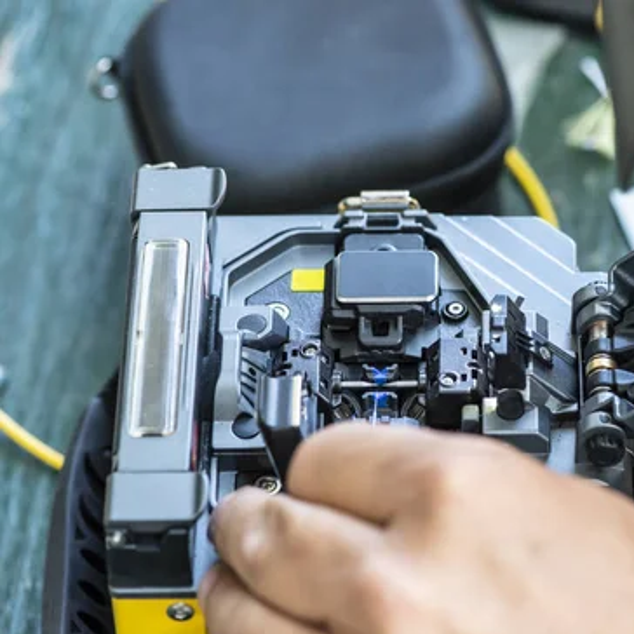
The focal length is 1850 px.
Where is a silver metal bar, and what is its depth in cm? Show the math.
Pixel: (157, 338)
Opposite edges: (150, 436), (166, 239)
Apparent span = √((166 − 150)² + (436 − 239)²) = 198 px
Physical span ≈ 4.9 cm
Depth = focal length × physical span ÷ apparent span = 1850 × 4.9 ÷ 198 = 45.8 cm
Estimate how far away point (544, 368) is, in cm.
48.9
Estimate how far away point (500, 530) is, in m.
0.39
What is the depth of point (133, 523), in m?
0.43
